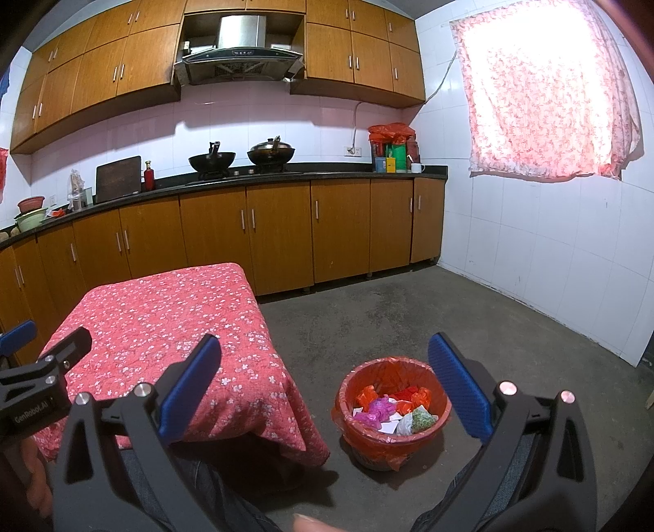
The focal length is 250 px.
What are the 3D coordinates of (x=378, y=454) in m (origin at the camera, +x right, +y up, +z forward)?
(0.117, -0.409, 0.430)

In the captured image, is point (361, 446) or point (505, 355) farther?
point (505, 355)

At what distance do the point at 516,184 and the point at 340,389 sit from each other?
1.64m

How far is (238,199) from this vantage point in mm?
1301

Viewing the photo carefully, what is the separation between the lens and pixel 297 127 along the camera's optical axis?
1814mm

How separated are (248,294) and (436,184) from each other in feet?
5.91

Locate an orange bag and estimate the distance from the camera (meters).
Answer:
(440, 413), 0.481 meters

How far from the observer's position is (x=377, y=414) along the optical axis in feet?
1.74

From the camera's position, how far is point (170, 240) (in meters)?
1.20

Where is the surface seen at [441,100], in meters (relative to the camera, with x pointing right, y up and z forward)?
(0.985, 1.414, 1.615)

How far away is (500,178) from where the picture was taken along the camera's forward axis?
1.35 m

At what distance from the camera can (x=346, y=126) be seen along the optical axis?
1962 mm

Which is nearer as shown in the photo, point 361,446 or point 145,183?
point 361,446

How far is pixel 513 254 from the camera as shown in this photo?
53.95 inches

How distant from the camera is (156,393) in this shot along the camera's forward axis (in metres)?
0.07

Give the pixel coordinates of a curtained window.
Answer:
(544,94)

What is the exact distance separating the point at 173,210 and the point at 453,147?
80.22 inches

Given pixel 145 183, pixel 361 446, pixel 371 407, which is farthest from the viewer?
pixel 145 183

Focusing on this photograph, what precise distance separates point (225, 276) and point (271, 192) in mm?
827
